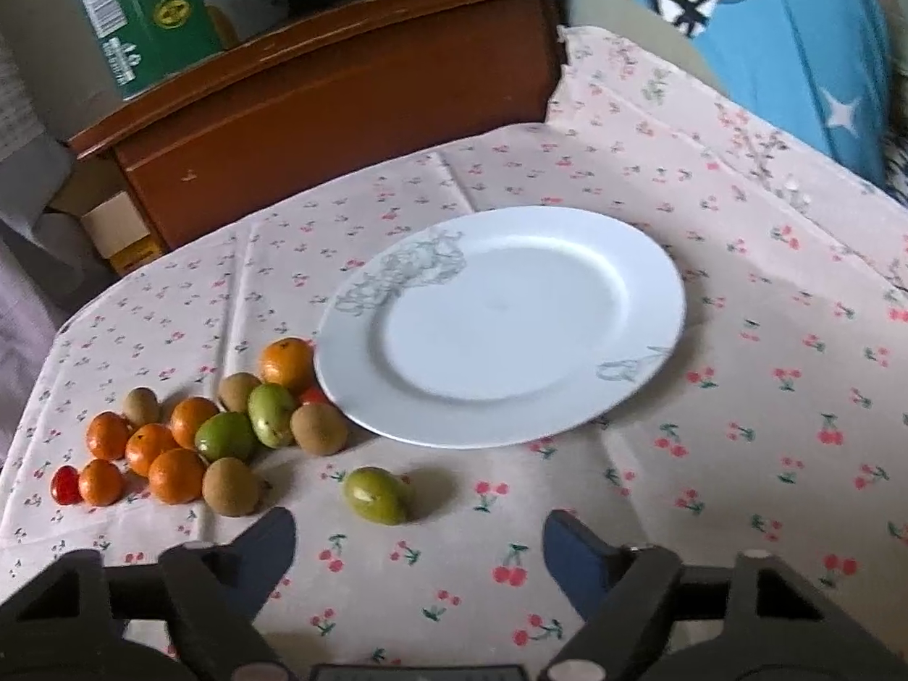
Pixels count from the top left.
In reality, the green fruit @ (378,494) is three centimetres wide.
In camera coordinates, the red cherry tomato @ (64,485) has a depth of thirty centimetres.
